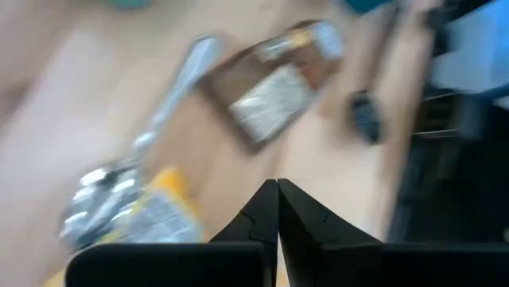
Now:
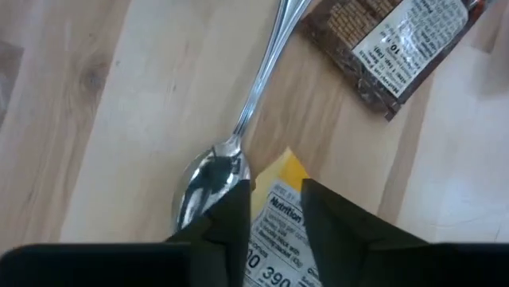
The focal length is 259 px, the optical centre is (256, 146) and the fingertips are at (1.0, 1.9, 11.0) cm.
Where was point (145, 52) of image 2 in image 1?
[68, 86]
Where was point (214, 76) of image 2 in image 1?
[124, 107]
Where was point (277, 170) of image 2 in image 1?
[158, 179]
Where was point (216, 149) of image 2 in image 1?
[114, 162]
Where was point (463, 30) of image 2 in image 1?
[307, 102]
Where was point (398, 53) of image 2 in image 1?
[263, 111]
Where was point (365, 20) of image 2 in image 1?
[242, 85]
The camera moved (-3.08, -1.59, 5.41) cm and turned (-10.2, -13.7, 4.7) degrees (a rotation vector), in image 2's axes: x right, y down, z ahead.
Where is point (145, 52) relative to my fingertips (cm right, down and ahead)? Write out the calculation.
Match in image 1: (68, 86)
Lens distortion: small
Without the rotation = (68, 86) rotated by (10.2, 13.7, -4.7) degrees = (138, 59)
Parallax in x = 138 - 145 = -7 px, too small to triangulate
Depth: about 14.2 cm
Right of the camera = (x - centre x) * depth / focal length = (145 - 256) * 14.2 / 259 = -6.1 cm
Down from the camera = (y - centre y) * depth / focal length = (52 - 146) * 14.2 / 259 = -5.2 cm
Offset = (right, down, depth) - fingertips = (-6.1, -5.2, 14.2) - (1.0, 1.9, 11.0) = (-7.1, -7.1, 3.2) cm
If I closed now, would that point be between the fingertips? no
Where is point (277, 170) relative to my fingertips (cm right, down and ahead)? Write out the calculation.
Match in image 1: (158, 179)
Lens distortion: small
Without the rotation = (158, 179) rotated by (10.2, 13.7, -4.7) degrees = (226, 137)
Parallax in x = 226 - 277 = -51 px
Pixels from centre = 226 - 256 = -30 px
Depth = (focal length * move right - pixels from centre * move ahead) / parallax = (259 * (-3.08) - (-30) * 5.41) / (-51) = (-797.72 - (-162.3)) / (-51) = -635.42 / (-51) = 12.5 cm
Right of the camera = (x - centre x) * depth / focal length = (277 - 256) * 12.5 / 259 = 1.0 cm
Down from the camera = (y - centre y) * depth / focal length = (170 - 146) * 12.5 / 259 = 1.2 cm
Offset = (right, down, depth) - fingertips = (1.0, 1.2, 12.5) - (1.0, 1.9, 11.0) = (0.0, -0.7, 1.5) cm
If I closed now, would that point be between the fingertips? no
